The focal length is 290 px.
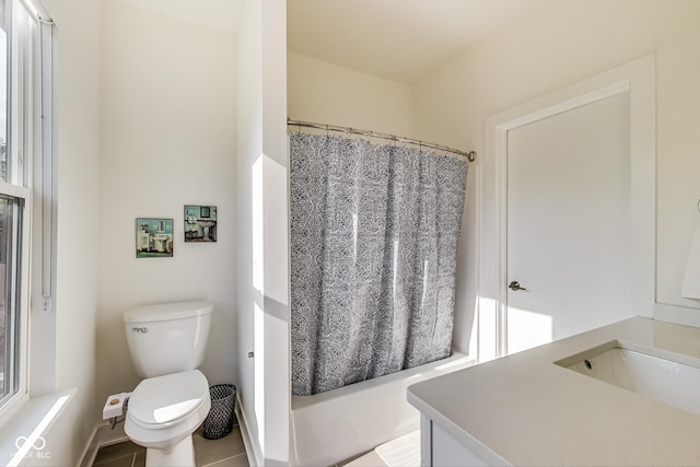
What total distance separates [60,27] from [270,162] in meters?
1.06

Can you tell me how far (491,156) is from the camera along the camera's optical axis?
194 cm

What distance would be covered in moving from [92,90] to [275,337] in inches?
65.9

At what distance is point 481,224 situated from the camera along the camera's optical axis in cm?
204

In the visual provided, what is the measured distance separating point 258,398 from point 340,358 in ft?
1.51

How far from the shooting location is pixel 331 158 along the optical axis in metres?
1.59

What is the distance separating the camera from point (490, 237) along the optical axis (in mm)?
1964

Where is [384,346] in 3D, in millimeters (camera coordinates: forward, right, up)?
(1797, 212, -693)

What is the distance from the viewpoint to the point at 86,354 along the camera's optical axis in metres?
1.55

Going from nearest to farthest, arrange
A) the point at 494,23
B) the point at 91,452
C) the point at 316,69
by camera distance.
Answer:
the point at 91,452
the point at 494,23
the point at 316,69

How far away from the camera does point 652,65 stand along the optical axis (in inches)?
50.3

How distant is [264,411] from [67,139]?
1.51 meters

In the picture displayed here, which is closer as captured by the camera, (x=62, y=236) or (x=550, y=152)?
(x=62, y=236)

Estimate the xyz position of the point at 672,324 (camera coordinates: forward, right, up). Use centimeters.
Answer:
(119, 131, -37)

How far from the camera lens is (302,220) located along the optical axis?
154cm

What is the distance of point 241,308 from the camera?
6.31ft

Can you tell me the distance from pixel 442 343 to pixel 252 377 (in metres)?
1.26

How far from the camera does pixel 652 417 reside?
0.55 meters

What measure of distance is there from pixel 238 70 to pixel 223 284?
150cm

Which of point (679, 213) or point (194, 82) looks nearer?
point (679, 213)

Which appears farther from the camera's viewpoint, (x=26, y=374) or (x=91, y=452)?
(x=91, y=452)

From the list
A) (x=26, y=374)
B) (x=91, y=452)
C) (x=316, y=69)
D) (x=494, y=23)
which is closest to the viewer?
(x=26, y=374)

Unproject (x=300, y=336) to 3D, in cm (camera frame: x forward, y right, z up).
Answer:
(154, -26, -54)
